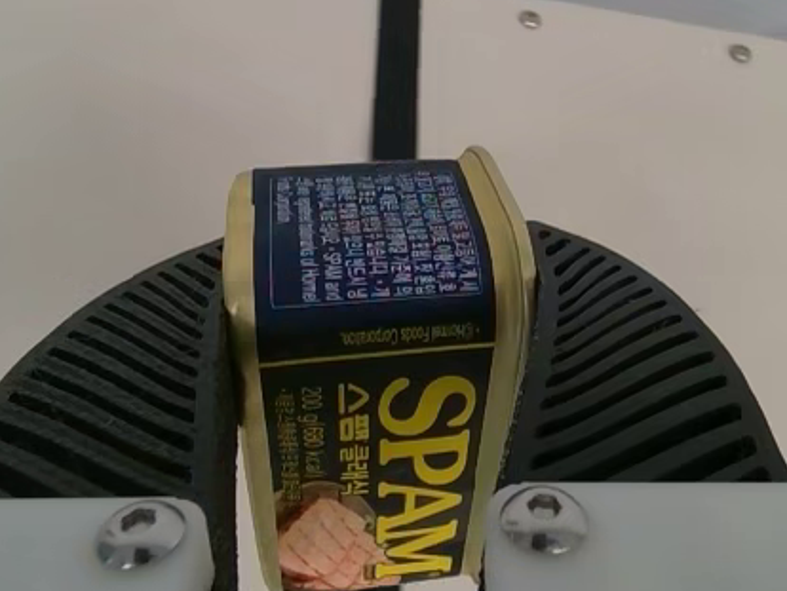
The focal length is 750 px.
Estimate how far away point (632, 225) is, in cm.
39.6
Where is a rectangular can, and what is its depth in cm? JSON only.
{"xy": [381, 278], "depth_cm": 10.9}
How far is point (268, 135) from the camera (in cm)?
36.9
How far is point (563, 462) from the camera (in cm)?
7.8
